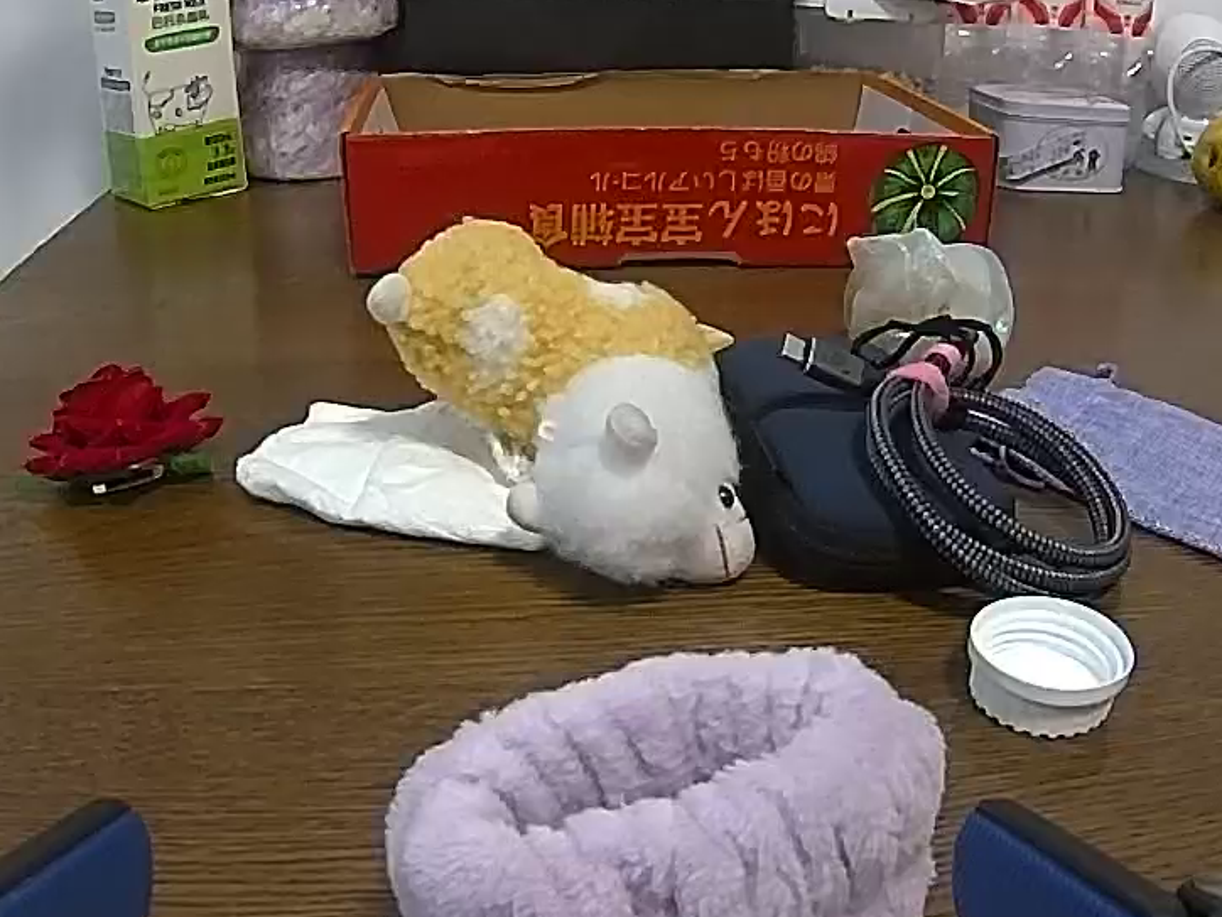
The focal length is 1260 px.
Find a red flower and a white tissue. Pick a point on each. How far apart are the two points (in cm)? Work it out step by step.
Red flower: at (124, 424), depth ~ 38.3 cm
White tissue: at (377, 475), depth ~ 38.4 cm
Gap across the image ~ 8.4 cm
Depth gap = 38.4 - 38.3 = 0.1 cm
Total distance = sqrt(gap across the image**2 + depth gap**2) = sqrt(8.4**2 + 0.1**2) = 8.4 cm
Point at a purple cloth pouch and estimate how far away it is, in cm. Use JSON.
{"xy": [1204, 472], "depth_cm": 39.4}
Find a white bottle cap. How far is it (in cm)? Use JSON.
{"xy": [1047, 666], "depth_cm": 28.5}
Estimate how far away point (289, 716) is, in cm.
29.4
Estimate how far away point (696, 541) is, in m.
0.33
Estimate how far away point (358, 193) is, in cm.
58.9
